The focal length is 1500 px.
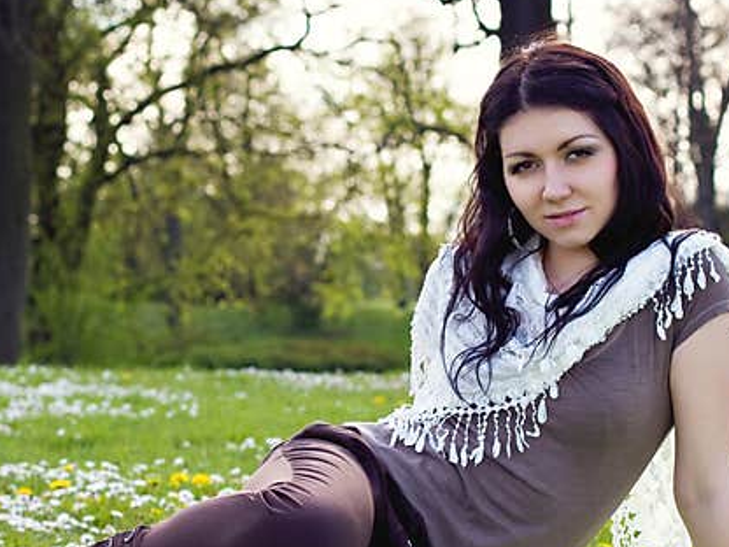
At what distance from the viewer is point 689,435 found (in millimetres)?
4293

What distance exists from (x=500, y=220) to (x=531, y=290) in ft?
0.88

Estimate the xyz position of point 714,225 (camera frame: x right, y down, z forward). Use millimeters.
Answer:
(6731, -917, 29023)

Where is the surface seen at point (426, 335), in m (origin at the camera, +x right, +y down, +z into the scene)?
(0.20, 0.20, 4.77)

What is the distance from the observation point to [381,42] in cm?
2649

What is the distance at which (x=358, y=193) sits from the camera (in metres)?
34.5

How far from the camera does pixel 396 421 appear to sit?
4.64 meters

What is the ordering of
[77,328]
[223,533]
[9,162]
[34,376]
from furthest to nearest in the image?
[77,328], [9,162], [34,376], [223,533]

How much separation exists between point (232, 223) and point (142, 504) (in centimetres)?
2383

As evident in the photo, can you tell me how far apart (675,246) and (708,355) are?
13.8 inches

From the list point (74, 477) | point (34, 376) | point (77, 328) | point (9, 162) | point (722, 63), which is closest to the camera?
point (74, 477)

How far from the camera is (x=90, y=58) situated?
94.5 ft

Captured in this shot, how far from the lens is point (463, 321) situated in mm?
4673

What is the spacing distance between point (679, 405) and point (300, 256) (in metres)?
36.4

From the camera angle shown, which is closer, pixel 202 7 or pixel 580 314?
pixel 580 314

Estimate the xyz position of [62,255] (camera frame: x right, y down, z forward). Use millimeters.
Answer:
(-5657, -340, 28020)

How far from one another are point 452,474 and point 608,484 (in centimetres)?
47

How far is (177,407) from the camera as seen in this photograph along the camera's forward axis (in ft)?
40.3

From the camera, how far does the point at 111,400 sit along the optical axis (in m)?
13.0

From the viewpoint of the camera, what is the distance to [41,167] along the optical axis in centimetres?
2878

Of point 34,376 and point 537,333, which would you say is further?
point 34,376

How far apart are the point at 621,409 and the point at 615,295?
333mm

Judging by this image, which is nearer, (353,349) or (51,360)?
(51,360)
